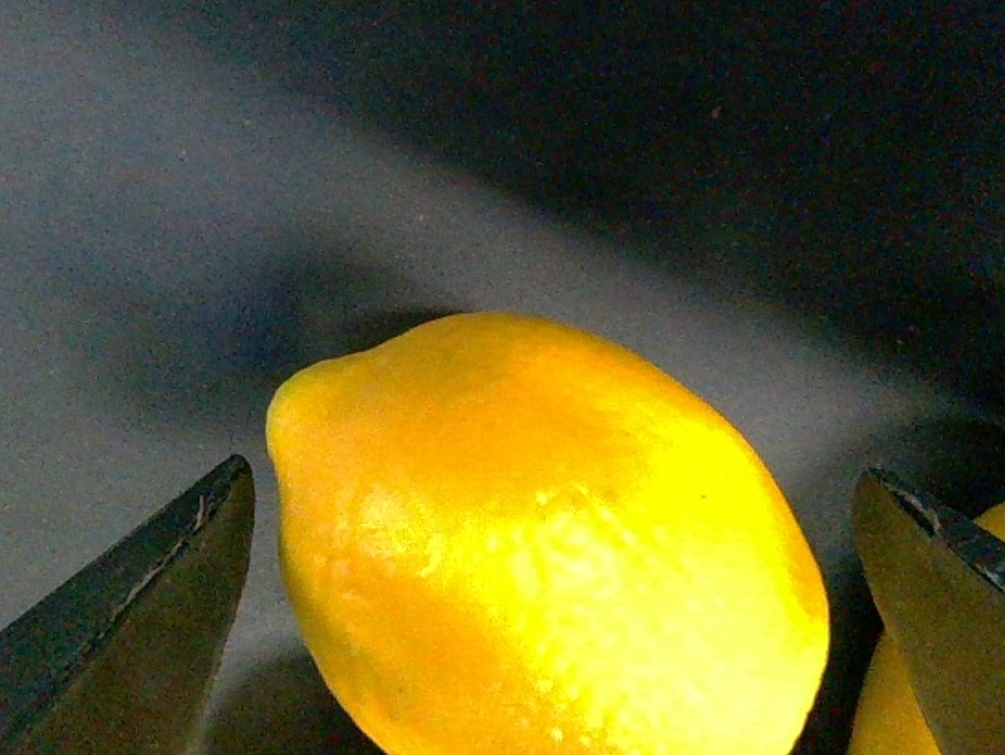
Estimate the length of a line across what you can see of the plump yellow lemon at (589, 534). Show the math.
Real span: about 6.4 cm
Opposite edges: (280, 534), (802, 534)
Span in the image = 802 - 280 = 522 px
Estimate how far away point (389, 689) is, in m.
0.080
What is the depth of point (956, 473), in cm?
15.0
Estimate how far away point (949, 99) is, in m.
0.141
